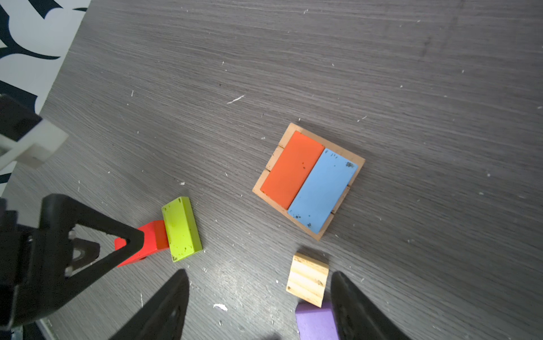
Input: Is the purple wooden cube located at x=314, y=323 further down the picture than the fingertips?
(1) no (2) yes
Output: (2)
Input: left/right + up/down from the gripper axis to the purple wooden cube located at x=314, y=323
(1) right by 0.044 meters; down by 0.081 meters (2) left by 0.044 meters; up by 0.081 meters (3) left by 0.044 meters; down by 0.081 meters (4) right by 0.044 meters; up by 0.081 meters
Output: (1)
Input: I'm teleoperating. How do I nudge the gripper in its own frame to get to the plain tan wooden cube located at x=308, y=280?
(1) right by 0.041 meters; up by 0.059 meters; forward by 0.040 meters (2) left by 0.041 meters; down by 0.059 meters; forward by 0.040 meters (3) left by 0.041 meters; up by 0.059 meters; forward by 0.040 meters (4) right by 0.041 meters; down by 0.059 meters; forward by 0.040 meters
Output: (4)
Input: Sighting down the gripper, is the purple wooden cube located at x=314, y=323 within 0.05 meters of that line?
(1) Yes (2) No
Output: (2)
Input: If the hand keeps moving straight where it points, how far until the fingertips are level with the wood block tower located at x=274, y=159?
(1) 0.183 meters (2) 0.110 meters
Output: (2)
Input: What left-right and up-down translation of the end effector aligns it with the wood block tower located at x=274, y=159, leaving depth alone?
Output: right by 0.016 meters; up by 0.013 meters
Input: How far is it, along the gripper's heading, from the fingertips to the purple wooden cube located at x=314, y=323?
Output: 0.021 meters
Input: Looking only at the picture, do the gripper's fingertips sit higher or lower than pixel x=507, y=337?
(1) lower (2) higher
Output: (2)
